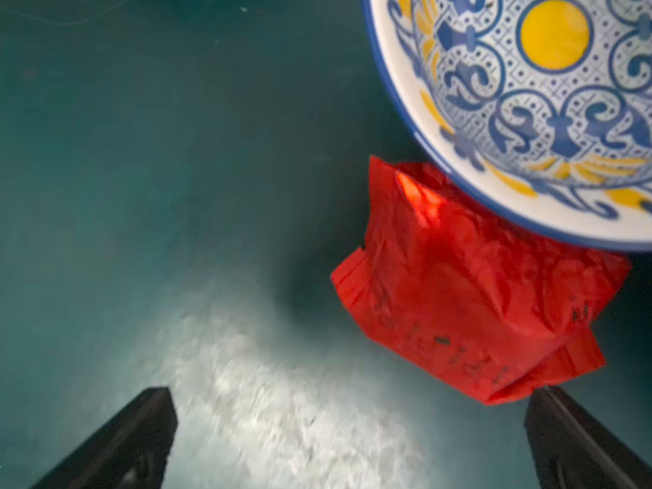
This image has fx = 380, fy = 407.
Down or up in the picture: which way must the blue-and-yellow patterned bowl @ (618,26) go to end up at the red tea bag @ (480,297)? -> Down
Assuming the camera doesn't move, which way should the blue-and-yellow patterned bowl @ (618,26) be pushed sideways so it sits in the horizontal centre of the image? -> Left
In this view, is the red tea bag @ (480,297) located to the right of the fingertips? Answer yes or no. -> Yes
